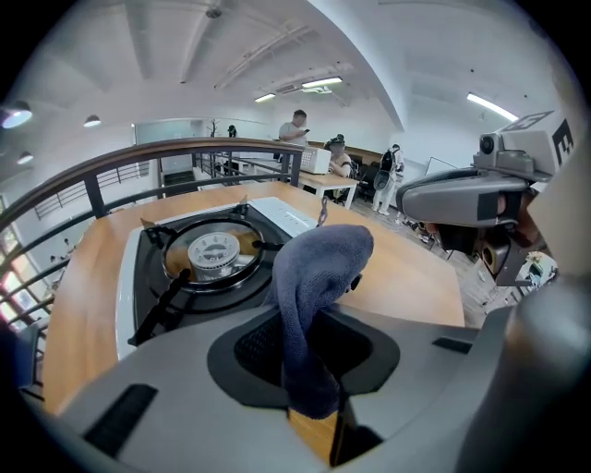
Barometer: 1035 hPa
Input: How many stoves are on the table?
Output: One
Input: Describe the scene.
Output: A gripper holds a dark grey-blue cloth over a wooden table with a gas stove on it. Behind the table is a curved railing, and beyond it people are in a large white room with ceiling lights.
Input: how far away is point 322,303 from the camera in this shot
Answer in mm. A rough figure will do.
Output: 92
Input: From where the camera is, is point 377,218 the more distant one compared to the stove at 199,262? (yes/no)
Output: Yes
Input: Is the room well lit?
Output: Yes, the room is bright, with ceiling lights on.
Input: Work out how much farther point 350,110 lies from the camera than the cloth at 319,259 does. Answer in mm. A rough figure will do.
Output: 3238
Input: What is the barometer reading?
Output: 1035 hPa
Input: How far into the scene is point 369,227, counting from the camera (mm)? A rough figure will do.
Output: 485
